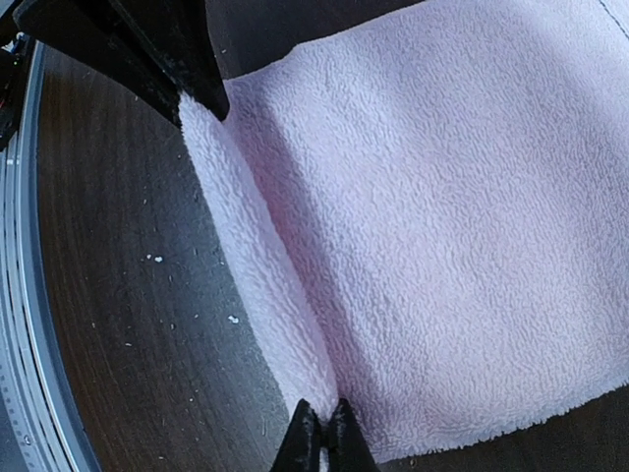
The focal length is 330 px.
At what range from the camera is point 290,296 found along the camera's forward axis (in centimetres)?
9.7

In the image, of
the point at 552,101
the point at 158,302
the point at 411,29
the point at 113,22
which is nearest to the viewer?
the point at 113,22

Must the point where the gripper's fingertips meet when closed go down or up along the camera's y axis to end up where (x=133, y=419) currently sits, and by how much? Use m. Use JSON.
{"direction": "down", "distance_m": 0.048}

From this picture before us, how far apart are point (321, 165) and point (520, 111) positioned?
7.4 cm

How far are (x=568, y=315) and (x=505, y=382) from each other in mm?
30

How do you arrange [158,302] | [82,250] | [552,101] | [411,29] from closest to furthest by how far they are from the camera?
[552,101]
[411,29]
[158,302]
[82,250]

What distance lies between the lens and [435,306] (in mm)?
99

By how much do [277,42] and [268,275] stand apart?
0.114m

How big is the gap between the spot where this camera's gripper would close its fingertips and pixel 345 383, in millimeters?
12

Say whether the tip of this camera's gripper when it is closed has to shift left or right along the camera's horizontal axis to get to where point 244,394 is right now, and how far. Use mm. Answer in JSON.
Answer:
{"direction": "left", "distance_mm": 33}

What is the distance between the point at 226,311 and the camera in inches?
5.25

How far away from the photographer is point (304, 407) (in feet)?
0.272

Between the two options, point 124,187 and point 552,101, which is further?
point 124,187

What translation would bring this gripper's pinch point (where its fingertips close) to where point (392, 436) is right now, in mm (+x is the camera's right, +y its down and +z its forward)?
(23, 14, 5)

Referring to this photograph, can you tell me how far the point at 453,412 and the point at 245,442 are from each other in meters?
0.089

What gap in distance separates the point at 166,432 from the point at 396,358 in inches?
4.95

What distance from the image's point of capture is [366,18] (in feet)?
0.427

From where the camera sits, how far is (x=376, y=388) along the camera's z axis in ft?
0.323

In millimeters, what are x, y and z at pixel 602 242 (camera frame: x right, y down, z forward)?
(95, 3, 84)

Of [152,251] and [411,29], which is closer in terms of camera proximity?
[411,29]

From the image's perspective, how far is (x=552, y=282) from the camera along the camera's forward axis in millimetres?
88

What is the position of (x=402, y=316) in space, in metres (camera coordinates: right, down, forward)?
(0.026, 0.026, 0.101)

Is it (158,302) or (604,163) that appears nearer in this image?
(604,163)

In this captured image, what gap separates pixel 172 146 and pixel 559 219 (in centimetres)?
17.1

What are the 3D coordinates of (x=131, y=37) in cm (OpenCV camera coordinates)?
(-5.7, -5.9, 7.7)

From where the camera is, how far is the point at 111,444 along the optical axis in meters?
0.150

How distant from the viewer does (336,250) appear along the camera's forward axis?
110 millimetres
